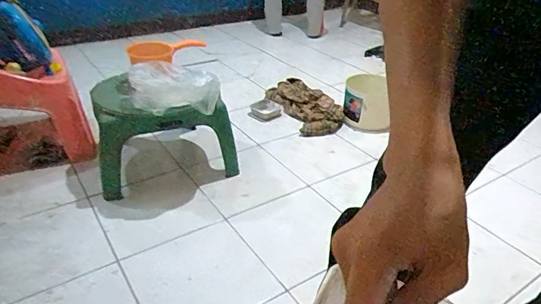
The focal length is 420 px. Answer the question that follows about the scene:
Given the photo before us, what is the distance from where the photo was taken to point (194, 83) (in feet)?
3.63

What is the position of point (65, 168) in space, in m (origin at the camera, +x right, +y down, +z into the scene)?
(-0.625, 0.050, 1.278)

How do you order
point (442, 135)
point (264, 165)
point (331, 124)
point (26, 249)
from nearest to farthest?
point (442, 135)
point (26, 249)
point (264, 165)
point (331, 124)

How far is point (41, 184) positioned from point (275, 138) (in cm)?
73.5

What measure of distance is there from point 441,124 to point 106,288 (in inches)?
33.48

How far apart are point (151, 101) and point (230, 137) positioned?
0.28m

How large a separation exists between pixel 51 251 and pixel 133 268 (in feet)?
0.74

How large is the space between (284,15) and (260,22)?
185mm

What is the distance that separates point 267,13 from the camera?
2489 millimetres

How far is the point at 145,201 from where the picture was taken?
4.177 ft

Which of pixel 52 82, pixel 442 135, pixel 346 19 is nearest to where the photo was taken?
pixel 442 135

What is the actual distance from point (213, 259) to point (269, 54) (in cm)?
151.2

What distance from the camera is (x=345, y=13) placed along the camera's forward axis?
2769 millimetres

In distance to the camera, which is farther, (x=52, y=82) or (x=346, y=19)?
(x=346, y=19)

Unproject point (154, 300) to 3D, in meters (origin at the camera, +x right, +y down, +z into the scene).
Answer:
(-0.257, 0.329, 0.917)

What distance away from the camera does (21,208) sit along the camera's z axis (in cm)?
108.7

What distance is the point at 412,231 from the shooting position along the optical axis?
9.80 inches

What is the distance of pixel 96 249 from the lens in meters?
0.99

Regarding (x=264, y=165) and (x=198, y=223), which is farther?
(x=264, y=165)

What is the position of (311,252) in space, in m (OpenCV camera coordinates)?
(0.117, 0.288, 1.184)

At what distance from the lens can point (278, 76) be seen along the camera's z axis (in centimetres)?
225.4

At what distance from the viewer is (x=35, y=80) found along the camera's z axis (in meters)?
1.06

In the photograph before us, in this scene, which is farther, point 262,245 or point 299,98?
point 299,98
